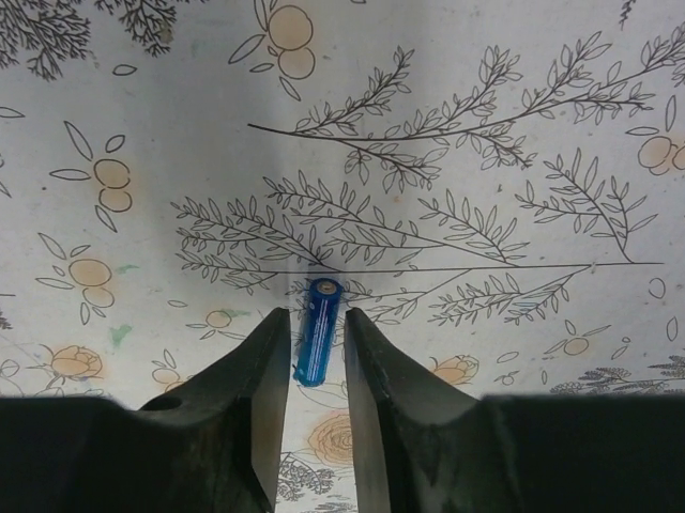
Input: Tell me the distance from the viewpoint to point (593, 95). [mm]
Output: 123
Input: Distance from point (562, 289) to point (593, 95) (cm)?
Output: 7
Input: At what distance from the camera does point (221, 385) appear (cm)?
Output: 8
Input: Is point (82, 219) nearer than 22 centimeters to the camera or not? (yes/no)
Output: Yes
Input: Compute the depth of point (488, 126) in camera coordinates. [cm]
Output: 12
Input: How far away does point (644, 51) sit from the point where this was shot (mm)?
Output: 117
